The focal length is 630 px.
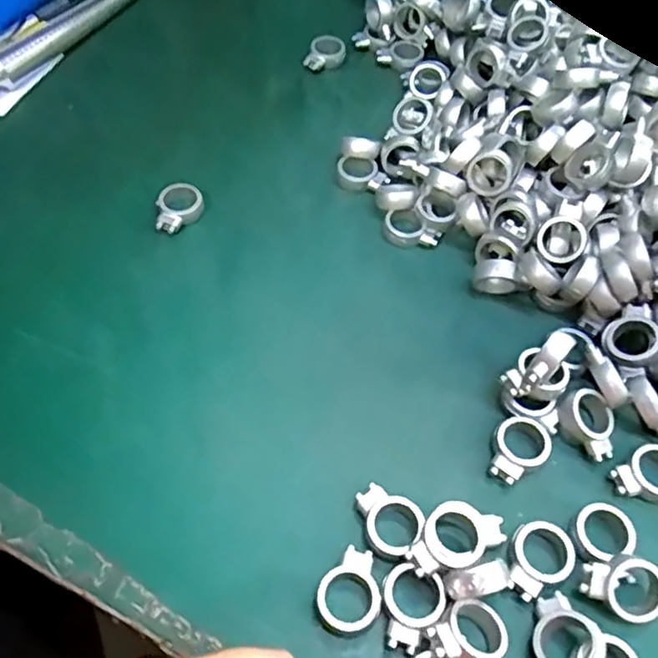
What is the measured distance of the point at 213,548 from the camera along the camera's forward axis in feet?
0.915

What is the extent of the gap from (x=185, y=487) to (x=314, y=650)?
9.1 cm

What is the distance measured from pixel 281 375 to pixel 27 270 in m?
0.157

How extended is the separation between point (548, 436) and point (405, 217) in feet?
0.502

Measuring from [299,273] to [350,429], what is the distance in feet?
0.327

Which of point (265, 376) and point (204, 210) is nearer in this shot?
point (265, 376)

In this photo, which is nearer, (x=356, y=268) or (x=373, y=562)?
(x=373, y=562)

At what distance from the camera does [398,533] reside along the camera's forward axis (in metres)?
0.283

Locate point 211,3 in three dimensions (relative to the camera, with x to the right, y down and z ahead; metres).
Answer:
(-0.094, -0.261, 0.510)

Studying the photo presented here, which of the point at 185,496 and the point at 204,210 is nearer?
the point at 185,496

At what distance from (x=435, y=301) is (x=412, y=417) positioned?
7.3 cm

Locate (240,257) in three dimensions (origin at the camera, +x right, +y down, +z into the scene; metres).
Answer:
(-0.051, -0.041, 0.368)

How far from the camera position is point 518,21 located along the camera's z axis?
41.0cm

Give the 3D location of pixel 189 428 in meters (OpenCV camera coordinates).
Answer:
(-0.068, 0.049, 0.310)

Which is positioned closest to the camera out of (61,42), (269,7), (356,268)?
(356,268)

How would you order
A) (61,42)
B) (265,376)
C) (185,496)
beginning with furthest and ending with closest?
(61,42), (265,376), (185,496)

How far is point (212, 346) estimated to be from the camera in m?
0.334

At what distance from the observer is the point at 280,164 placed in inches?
16.14

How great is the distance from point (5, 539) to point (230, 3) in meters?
0.428

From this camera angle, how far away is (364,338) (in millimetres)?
343

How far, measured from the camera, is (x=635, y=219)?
1.124 feet

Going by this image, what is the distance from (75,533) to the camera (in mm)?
280

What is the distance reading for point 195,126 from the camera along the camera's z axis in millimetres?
427
